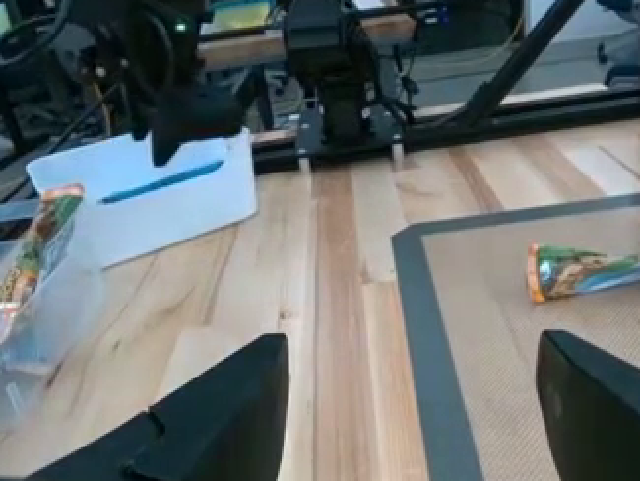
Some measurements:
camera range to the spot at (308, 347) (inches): 16.2
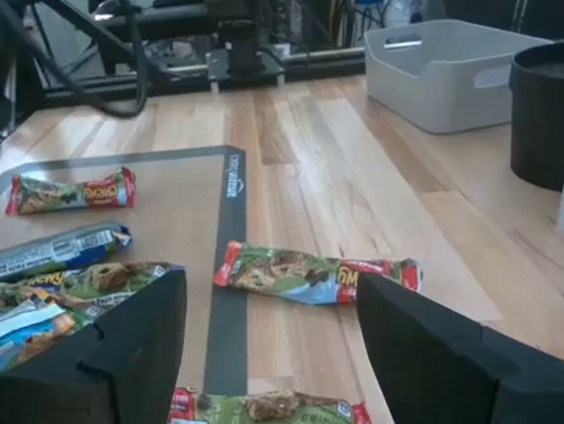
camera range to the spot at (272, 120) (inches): 22.8
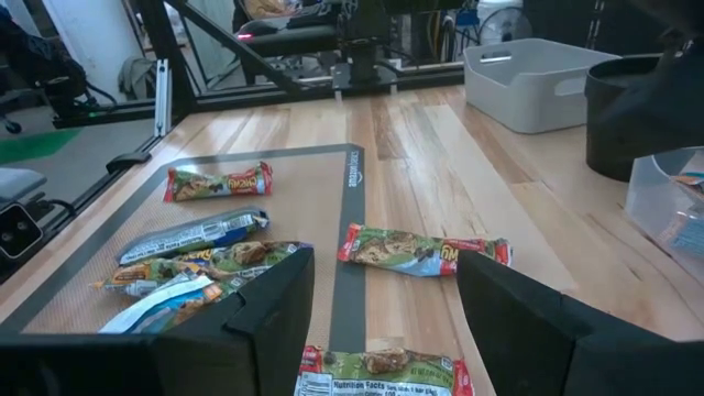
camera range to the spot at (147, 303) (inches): 9.4
